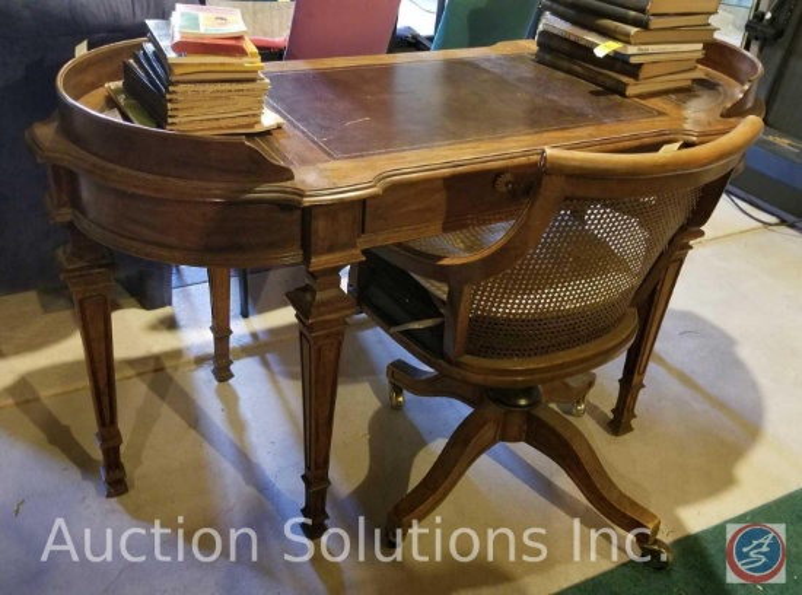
the point at <24, 353> depth value (metres) = 2.7
the chair pedestal base @ <528, 432> rearward offset from the wooden desk @ <321, 187> (metres) = 0.5
the wooden desk @ <321, 187> ↔ the wooden chair @ <544, 309> distance (metres) = 0.4
the hardcover book @ <616, 44> distance from lens (metres) = 2.3
depth reading for the point at <435, 301> (metres) = 2.1
measured depth of the wooden chair @ <544, 309> (metres) = 2.1
the chair pedestal base @ <528, 432> ↔ the hardcover book @ <616, 44> distance (metres) = 0.8
